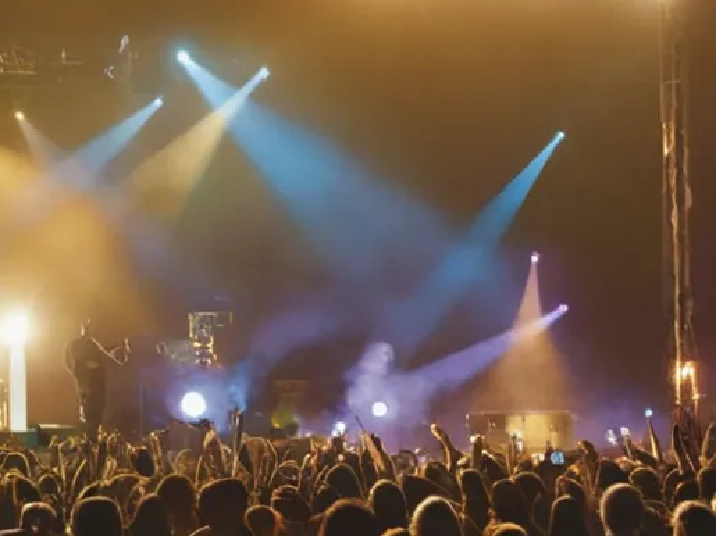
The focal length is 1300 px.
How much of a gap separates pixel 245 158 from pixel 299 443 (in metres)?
7.98

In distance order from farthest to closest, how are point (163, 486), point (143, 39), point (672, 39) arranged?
point (143, 39)
point (672, 39)
point (163, 486)

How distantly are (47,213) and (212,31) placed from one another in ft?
14.1

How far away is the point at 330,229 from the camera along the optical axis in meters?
23.3

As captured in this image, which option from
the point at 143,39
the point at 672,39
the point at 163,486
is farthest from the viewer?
the point at 143,39

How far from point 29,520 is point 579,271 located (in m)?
19.4

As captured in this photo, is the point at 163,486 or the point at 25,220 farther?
the point at 25,220

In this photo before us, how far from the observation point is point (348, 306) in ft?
76.7

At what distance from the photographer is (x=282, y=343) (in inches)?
899

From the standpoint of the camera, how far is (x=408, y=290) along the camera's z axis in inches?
939

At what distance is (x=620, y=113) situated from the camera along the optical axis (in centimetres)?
2245

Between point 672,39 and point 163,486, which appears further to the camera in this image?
point 672,39

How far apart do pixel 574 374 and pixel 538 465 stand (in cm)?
1532

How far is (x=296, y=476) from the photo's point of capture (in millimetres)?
8674

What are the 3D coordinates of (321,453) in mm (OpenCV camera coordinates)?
(-285, 1435, 10092)

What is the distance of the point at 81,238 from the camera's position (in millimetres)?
21840

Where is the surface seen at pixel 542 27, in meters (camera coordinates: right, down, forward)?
(2.75, -3.68, 20.69)

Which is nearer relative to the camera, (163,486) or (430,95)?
(163,486)

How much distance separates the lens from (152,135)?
2231cm

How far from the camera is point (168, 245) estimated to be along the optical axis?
2241 centimetres

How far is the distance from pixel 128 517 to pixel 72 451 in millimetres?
9593

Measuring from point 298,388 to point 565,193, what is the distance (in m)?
5.85

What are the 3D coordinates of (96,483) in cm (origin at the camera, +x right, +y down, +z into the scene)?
(-127, 106, 619)
